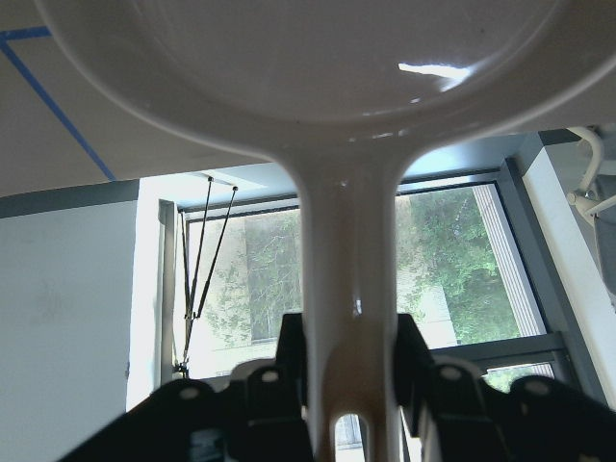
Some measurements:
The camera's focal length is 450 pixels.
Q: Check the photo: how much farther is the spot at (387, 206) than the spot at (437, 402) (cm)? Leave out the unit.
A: 5.0
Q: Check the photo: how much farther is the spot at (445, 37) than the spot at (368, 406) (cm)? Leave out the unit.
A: 4.4
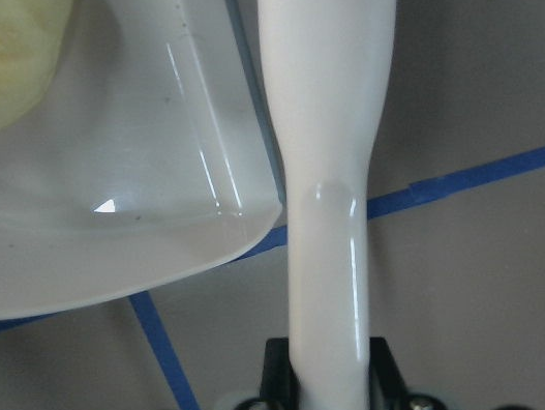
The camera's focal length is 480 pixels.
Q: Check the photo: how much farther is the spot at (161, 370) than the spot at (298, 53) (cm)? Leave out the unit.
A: 12.0
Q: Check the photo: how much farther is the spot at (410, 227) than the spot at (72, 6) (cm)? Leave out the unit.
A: 3.8
